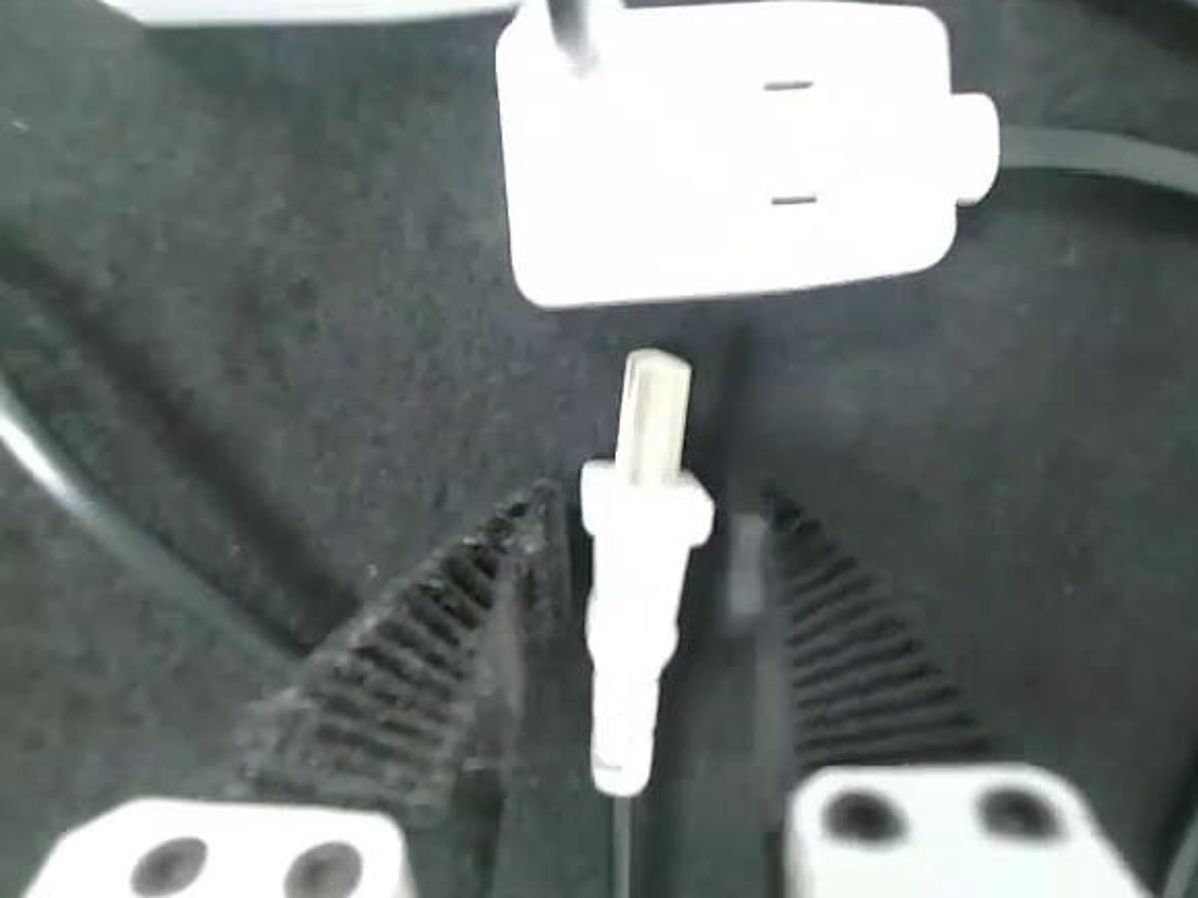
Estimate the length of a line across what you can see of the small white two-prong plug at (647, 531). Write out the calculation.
Physical size ≈ 5.5 cm
Edge pixels: (647, 349), (647, 781)
Apparent size = 781 − 349 = 432 px
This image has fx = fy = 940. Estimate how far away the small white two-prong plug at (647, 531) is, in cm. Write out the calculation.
Depth = focal length × physical size / apparent size = 940 × 5.5 / 432 = 12.0 cm
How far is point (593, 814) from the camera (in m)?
0.132
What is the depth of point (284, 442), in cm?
12.2
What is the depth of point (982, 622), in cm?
13.2
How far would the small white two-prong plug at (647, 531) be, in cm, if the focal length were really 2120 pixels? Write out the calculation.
Depth = focal length × physical size / apparent size = 2120 × 5.5 / 432 = 27.0 cm
